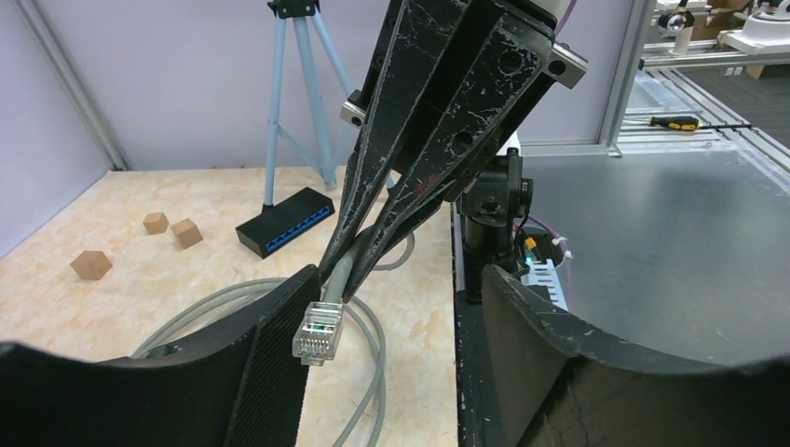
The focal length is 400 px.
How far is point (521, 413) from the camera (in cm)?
10.0
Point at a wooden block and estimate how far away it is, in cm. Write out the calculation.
Position in the image: (91, 264)
Edges: (81, 253), (101, 276)
Span in the image = √((101 − 81)² + (276 − 253)²) = 30 px
True span ≈ 4.2 cm
Depth = focal length × true span ÷ span in the image = 400 × 4.2 ÷ 30 = 56.0 cm
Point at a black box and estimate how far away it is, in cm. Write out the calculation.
Position in the image: (270, 230)
Edges: (246, 245), (322, 195)
Span in the image = √((322 − 246)² + (245 − 195)²) = 91 px
True span ≈ 14.3 cm
Depth = focal length × true span ÷ span in the image = 400 × 14.3 ÷ 91 = 62.9 cm
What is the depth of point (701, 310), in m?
0.46
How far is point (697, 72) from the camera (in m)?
1.05
